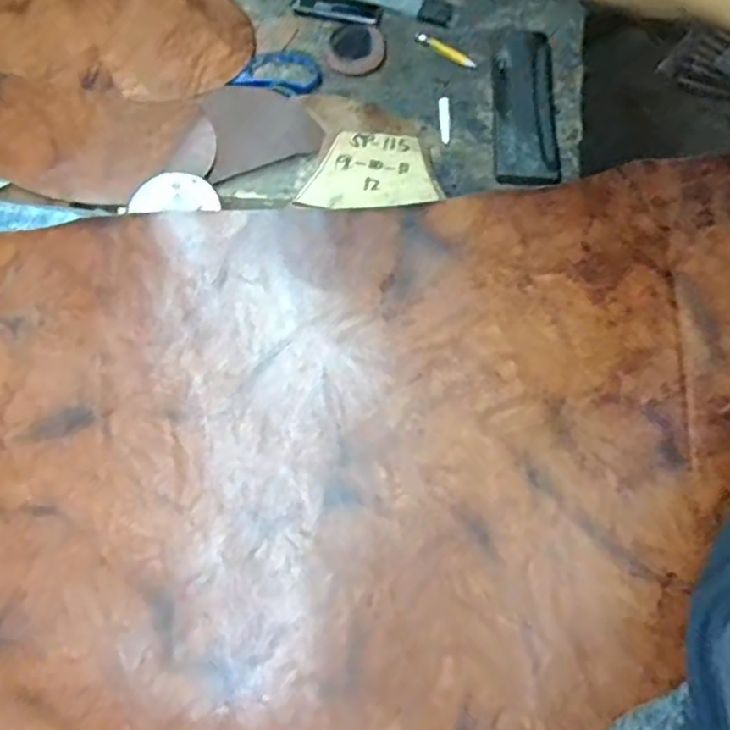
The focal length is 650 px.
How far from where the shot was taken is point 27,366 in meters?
0.496

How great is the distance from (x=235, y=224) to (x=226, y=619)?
0.952 ft

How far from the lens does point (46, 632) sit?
17.94 inches

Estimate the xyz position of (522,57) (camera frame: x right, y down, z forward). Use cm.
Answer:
(14.1, -27.8, 57.9)

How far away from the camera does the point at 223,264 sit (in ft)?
1.641

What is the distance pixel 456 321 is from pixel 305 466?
159 millimetres

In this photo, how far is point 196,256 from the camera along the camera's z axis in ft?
1.643

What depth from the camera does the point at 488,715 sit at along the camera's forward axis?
1.473 feet

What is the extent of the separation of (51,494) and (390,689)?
0.922ft

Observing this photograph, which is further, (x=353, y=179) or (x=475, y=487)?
(x=353, y=179)

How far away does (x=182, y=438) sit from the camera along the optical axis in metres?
0.491

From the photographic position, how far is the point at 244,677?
452mm

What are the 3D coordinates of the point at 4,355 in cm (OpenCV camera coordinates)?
(-27.9, -0.8, 49.5)

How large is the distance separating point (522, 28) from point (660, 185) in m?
0.208

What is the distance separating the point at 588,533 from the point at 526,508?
0.045 meters

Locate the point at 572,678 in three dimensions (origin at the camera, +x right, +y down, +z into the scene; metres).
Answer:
(0.139, 0.210, 0.448)

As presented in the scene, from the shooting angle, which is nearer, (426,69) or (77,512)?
(77,512)

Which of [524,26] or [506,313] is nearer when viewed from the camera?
[506,313]

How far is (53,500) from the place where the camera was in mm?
479

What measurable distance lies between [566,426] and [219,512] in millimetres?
263

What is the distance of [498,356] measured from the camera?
0.496 meters
